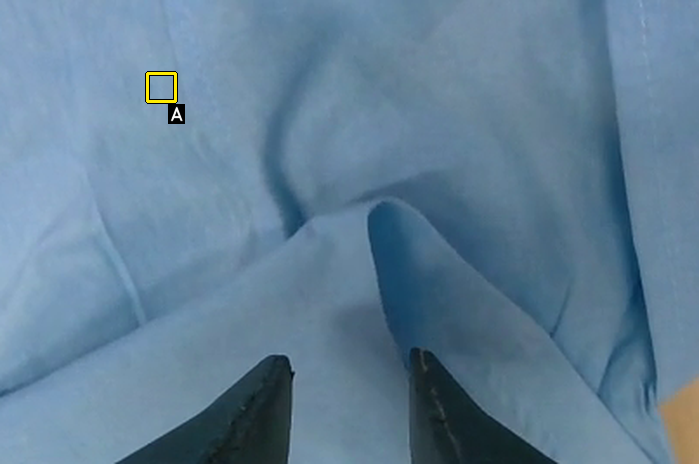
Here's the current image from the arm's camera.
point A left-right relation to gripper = Left.
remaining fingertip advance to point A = 6.4 cm.
